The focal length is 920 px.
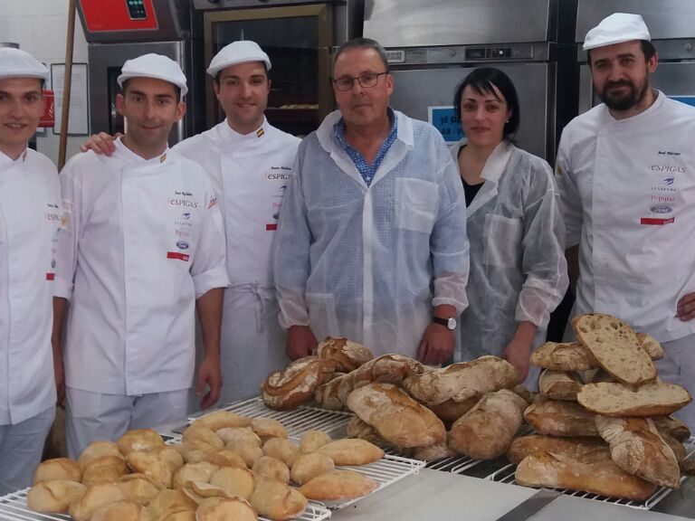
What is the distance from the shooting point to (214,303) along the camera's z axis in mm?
2674

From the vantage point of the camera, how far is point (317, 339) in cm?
270

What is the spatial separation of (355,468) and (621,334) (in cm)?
53

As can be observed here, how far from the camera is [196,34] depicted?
4.07 metres

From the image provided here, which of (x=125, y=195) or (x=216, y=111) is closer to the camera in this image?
(x=125, y=195)

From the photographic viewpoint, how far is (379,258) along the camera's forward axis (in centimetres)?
259

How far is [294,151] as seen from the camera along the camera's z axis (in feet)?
9.60

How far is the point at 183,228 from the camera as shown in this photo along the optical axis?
256cm

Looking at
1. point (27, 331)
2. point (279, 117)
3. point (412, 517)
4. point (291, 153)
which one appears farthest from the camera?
point (279, 117)

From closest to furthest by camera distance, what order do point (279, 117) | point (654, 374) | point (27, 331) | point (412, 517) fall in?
point (412, 517) → point (654, 374) → point (27, 331) → point (279, 117)

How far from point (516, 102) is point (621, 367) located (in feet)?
4.95

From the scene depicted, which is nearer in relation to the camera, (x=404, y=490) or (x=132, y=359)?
(x=404, y=490)

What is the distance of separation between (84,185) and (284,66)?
1.48m

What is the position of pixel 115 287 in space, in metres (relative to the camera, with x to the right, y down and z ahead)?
(-0.63, 0.07, 2.47)

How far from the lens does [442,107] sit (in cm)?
338

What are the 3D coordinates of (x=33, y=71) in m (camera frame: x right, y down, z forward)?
(-0.80, -0.48, 2.31)

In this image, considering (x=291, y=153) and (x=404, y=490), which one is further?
(x=291, y=153)

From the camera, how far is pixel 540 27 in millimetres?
3176

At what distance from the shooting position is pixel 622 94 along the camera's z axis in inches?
107

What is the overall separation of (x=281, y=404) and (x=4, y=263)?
0.93 meters

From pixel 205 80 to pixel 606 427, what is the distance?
10.2 ft

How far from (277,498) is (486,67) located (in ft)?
7.51

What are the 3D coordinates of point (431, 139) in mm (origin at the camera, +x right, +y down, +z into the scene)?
(244, -353, 2675)
